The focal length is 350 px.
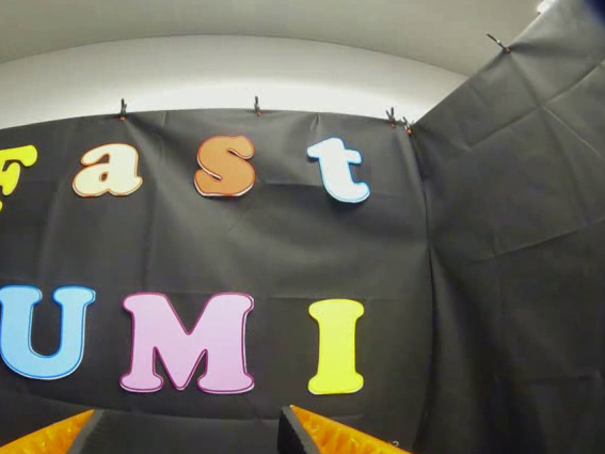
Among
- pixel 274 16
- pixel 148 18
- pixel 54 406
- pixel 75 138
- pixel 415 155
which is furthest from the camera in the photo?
pixel 274 16

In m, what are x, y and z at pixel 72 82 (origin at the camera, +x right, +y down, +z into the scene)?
(-1.348, -1.128, 1.700)

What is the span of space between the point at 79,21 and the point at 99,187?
6.294 feet

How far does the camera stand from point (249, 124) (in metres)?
1.191

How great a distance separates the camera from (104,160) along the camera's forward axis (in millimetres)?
1001

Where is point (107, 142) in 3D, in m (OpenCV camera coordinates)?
(-0.643, -0.357, 1.039)

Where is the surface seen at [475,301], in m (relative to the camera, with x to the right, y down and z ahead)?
(0.505, 0.213, 0.887)

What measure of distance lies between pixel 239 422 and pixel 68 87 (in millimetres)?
2251

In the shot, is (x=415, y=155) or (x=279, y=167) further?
(x=415, y=155)

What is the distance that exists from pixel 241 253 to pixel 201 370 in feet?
1.228

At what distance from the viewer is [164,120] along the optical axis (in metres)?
1.132

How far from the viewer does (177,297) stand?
845mm

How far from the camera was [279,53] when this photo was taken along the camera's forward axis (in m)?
2.184

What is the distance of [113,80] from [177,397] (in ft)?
6.685

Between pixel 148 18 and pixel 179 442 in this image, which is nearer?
pixel 179 442

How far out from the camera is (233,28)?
7.086ft

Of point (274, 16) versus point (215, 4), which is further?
point (274, 16)

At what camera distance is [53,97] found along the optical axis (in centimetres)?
161.4

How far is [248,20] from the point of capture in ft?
6.942

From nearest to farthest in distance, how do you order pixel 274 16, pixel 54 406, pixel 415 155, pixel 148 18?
pixel 54 406
pixel 415 155
pixel 148 18
pixel 274 16

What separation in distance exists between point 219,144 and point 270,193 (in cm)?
27.0

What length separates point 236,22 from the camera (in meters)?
2.117

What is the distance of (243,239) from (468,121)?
2.925 feet
